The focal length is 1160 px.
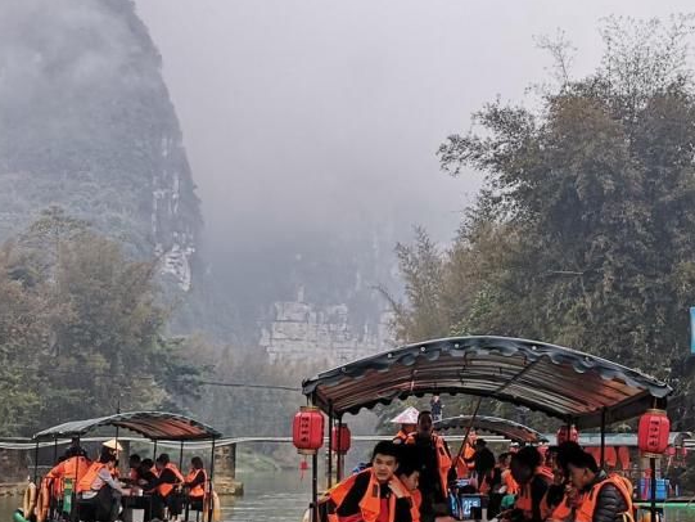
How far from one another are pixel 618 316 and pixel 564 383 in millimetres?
32586

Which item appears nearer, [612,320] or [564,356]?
[564,356]

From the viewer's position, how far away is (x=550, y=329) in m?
41.8

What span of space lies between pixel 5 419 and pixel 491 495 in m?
34.6

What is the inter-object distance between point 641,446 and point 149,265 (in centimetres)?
5314

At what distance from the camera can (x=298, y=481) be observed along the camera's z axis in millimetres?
61274

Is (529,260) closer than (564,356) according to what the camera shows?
No

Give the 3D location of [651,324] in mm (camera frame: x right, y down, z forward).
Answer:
(10850, 2294, 40994)

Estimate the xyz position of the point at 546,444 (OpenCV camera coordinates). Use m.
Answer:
(2.03, 1.87, 11.66)

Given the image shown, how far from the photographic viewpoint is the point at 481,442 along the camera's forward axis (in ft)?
45.9

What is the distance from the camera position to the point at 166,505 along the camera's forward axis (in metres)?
18.7

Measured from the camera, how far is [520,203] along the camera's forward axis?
44.7m

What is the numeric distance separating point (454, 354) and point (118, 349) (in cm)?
4976

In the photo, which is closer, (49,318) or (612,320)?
(612,320)

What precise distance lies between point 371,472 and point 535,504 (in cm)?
173

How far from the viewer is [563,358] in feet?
24.8

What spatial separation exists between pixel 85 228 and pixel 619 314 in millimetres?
33174

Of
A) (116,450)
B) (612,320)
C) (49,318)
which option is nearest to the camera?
(116,450)

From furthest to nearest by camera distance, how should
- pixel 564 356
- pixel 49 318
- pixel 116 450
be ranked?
pixel 49 318 > pixel 116 450 > pixel 564 356

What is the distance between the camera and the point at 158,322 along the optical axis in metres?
58.3

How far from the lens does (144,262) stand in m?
60.0

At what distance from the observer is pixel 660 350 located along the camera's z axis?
133ft

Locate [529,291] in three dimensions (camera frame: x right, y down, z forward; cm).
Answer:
(693, 118, 4389)
